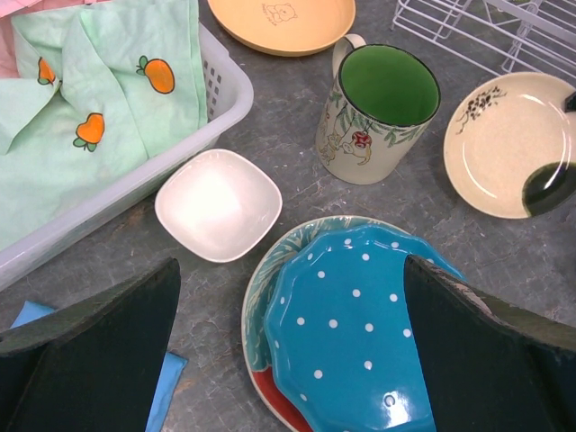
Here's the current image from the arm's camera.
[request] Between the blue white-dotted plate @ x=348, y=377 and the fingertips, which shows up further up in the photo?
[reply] The fingertips are further up in the photo.
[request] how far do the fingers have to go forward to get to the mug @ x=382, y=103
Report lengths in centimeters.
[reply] 29.1 centimeters in the pointing direction.
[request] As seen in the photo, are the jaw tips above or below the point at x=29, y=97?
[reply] The jaw tips appear below the point at x=29, y=97 in the photo.
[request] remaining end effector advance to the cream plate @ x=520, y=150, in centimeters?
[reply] 23.8 centimeters forward.
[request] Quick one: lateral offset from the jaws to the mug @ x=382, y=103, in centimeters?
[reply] From here, 10.2 centimeters right.
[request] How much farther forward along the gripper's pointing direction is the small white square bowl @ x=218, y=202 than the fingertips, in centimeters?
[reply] It's 17.7 centimeters.
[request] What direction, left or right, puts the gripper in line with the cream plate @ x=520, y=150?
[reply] Right, as far as I can tell.
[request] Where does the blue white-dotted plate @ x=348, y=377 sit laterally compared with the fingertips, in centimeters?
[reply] Just about 4.8 centimeters right.
